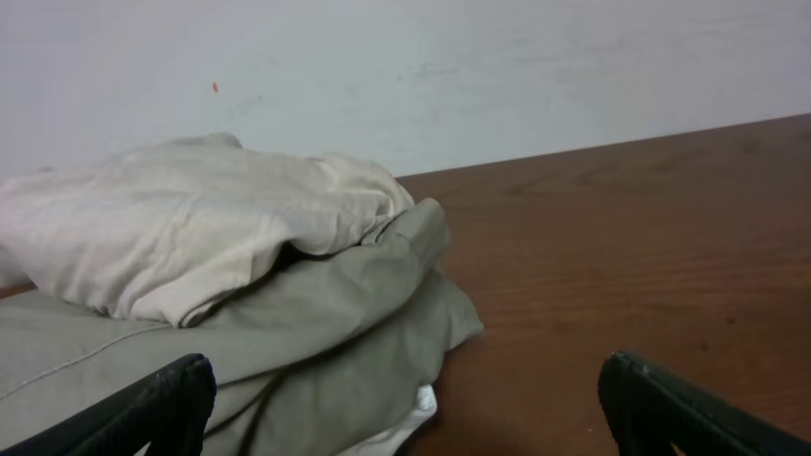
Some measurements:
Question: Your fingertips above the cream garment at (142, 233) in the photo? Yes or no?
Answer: No

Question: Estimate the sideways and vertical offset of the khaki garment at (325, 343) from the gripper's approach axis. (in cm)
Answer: Left by 3.7 centimetres, down by 5.6 centimetres

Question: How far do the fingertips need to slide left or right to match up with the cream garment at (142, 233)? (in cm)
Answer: Left by 11.9 centimetres

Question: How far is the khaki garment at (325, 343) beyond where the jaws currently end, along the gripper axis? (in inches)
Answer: About 2.8 inches

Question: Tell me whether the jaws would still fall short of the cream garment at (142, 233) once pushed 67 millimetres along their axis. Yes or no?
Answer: Yes

